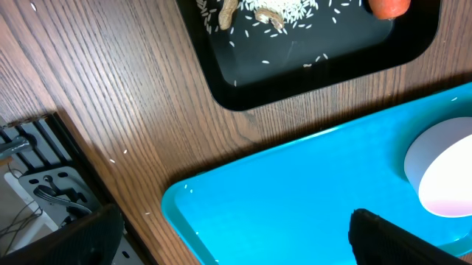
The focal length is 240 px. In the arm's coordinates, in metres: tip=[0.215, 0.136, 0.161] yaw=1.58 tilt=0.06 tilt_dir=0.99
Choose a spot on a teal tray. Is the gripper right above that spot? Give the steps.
Teal tray: at (258, 213)
Where the gripper would land: (228, 91)
Offset right in the picture ≈ 0.040 m
Offset up in the picture ≈ -0.178 m
Picture right, in the arm's axes = (cos(yaw), sin(yaw)) = (cos(1.58), sin(1.58)) = (-0.009, 1.000)
Picture up, in the arm's axes = (-sin(yaw), cos(yaw)) = (-1.000, -0.009)
Move = offset right * picture right + offset up * picture up = 0.040 * (-0.009, 1.000) + (-0.178) * (-1.000, -0.009) = (0.178, 0.042) m
Goal = tip + move = (0.215, 0.136) + (0.178, 0.042) = (0.393, 0.178) m
Distance to move = sqrt(0.178^2 + 0.042^2) = 0.183 m
Lined up (within 0.02 m)? 0.183 >= 0.02, so no
